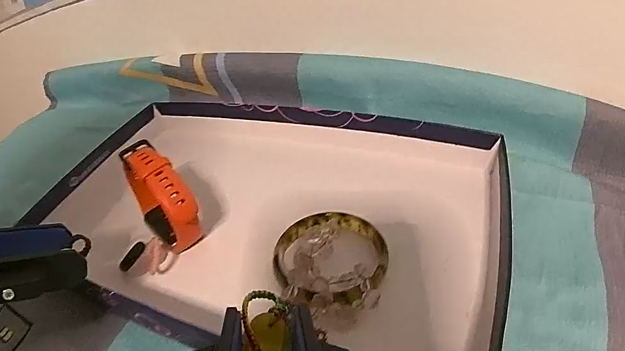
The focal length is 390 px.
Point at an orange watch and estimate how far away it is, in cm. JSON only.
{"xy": [167, 203], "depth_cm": 19.9}
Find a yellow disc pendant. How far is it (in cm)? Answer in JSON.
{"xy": [270, 329], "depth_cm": 12.1}
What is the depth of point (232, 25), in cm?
35.9
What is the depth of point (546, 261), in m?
0.18
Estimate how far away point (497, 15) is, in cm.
23.4
